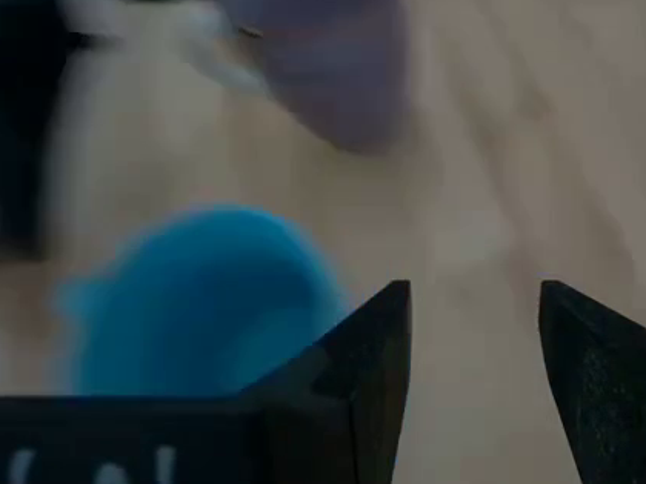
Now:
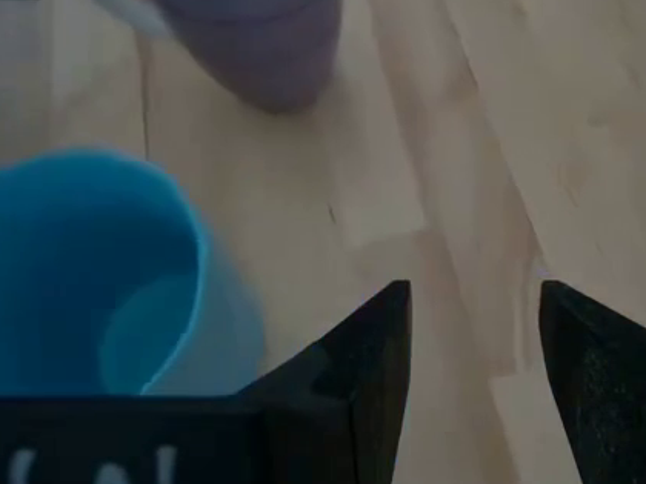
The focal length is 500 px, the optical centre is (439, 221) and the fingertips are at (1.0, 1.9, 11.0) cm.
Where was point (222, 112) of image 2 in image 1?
[312, 157]
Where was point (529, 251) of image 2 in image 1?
[618, 260]
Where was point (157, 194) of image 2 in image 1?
[280, 239]
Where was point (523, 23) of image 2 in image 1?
[584, 36]
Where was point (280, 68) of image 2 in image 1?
[365, 111]
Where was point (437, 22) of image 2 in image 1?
[500, 47]
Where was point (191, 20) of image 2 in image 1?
[286, 79]
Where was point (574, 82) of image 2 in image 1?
[645, 89]
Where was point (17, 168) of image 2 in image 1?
[174, 226]
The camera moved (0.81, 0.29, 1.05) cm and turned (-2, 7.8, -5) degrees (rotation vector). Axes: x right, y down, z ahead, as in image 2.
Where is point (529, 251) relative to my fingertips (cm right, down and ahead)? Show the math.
Same point in image 1: (618, 260)
Lens distortion: small
Without the rotation = (618, 260) rotated by (2, -7.8, 5) degrees = (541, 253)
Disparity in x = 541 - 529 = 12 px
Pixels from centre = 541 - 439 = 102 px
Depth = (focal length · move right - pixels from centre · move ahead) / disparity = (500 · 0.81 - 102 · 1.05) / 12 = (405 - 107.1) / 12 = 297.9 / 12 = 24.8 cm
Right of the camera = (x - centre x) · depth / focal length = (529 - 439) · 24.8 / 500 = 4.5 cm
Down from the camera = (y - centre y) · depth / focal length = (251 - 221) · 24.8 / 500 = 1.5 cm
From the fingertips = (right, down, depth) - fingertips = (4.5, 1.5, 24.8) - (1.0, 1.9, 11.0) = (3.5, -0.4, 13.8) cm
Would closing now pinch that exact spot? no
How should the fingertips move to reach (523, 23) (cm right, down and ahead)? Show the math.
Same point in image 1: (584, 36)
Lens distortion: small
Without the rotation = (584, 36) rotated by (2, -7.8, 5) degrees = (530, 32)
Disparity in y = 32 - 23 = 9 px, too small to triangulate
Depth ≈ 31.6 cm
Right of the camera = (x - centre x) · depth / focal length = (523 - 439) · 31.6 / 500 = 5.3 cm
Down from the camera = (y - centre y) · depth / focal length = (23 - 221) · 31.6 / 500 = -12.5 cm
From the fingertips = (right, down, depth) - fingertips = (5.3, -12.5, 31.6) - (1.0, 1.9, 11.0) = (4.3, -14.4, 20.6) cm
Would closing now pinch that exact spot? no
